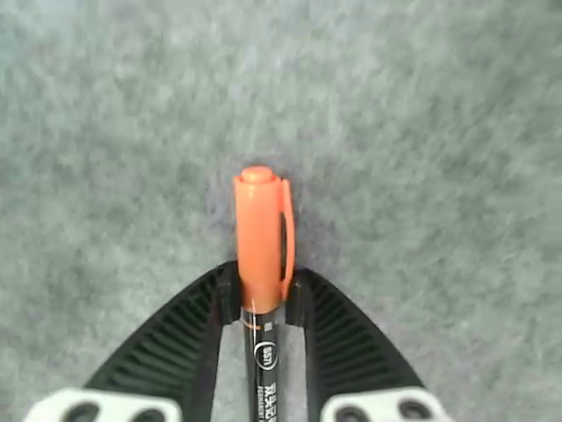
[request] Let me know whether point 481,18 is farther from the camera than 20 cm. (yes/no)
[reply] No.
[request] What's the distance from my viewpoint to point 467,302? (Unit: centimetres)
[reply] 12.8 cm.
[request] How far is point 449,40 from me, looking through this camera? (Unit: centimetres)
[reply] 10.1 cm.
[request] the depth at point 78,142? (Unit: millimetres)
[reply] 109 mm.
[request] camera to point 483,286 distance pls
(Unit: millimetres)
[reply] 126 mm.
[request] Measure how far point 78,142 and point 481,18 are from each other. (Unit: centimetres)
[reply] 11.0 cm.
